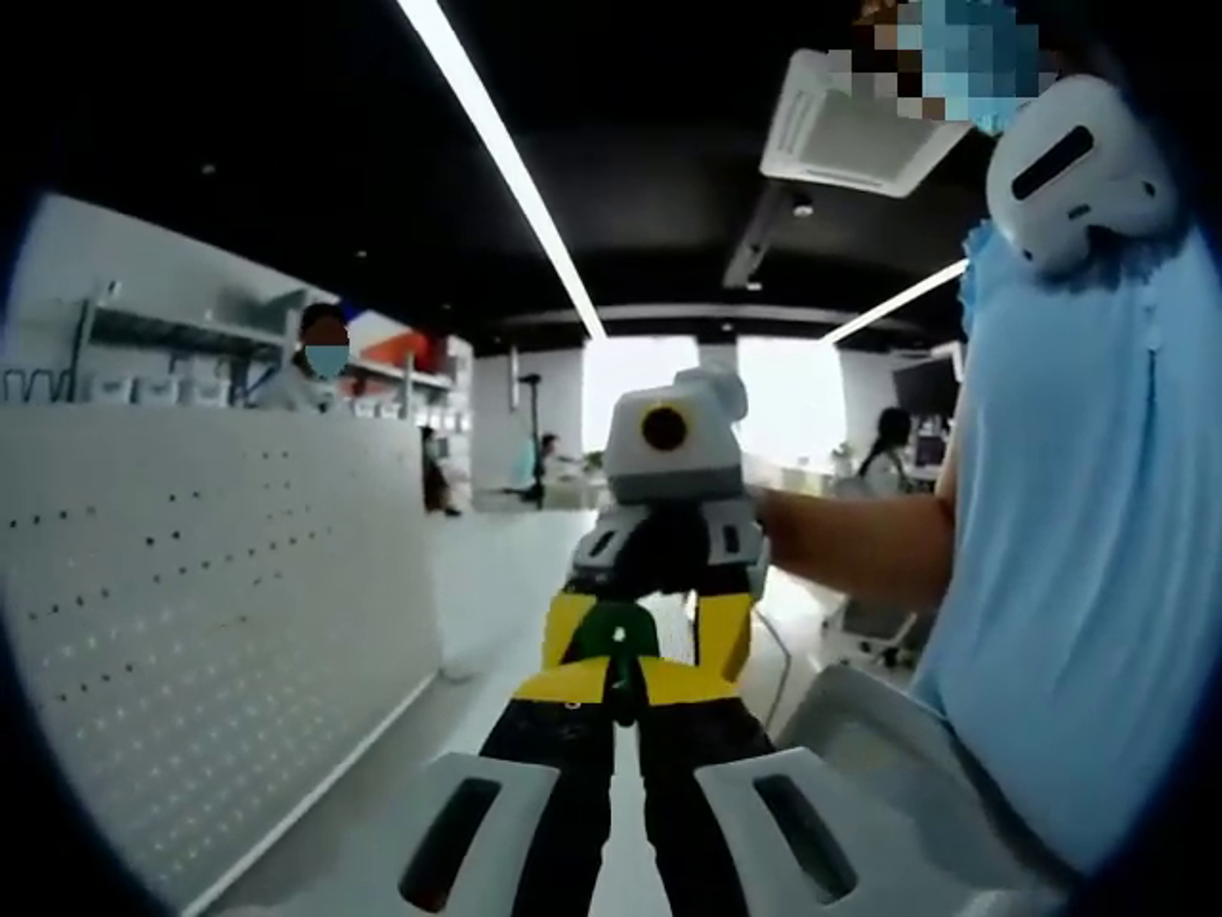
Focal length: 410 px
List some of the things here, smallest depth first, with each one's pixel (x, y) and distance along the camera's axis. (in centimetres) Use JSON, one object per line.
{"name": "black monitor", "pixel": [927, 388], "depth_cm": 196.8}
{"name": "black monitor", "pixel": [928, 449], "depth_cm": 200.7}
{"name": "metal shelf", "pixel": [358, 367], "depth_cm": 285.2}

